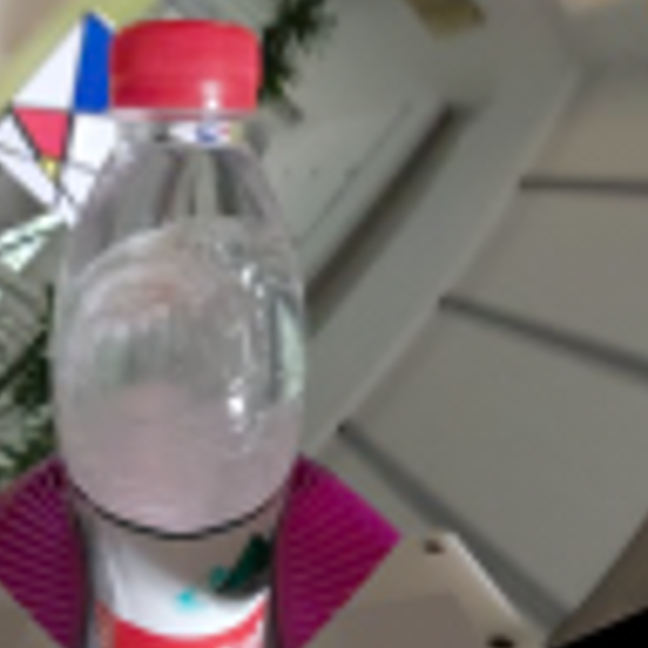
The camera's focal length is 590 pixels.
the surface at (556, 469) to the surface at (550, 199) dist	2.2 meters
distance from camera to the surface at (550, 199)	4.3 meters
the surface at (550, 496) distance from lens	2.8 meters
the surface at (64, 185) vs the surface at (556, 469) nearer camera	The surface at (64, 185)
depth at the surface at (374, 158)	6.6 meters
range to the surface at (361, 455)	4.0 meters
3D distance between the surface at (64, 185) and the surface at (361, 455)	3.6 meters
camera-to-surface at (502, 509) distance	3.0 meters
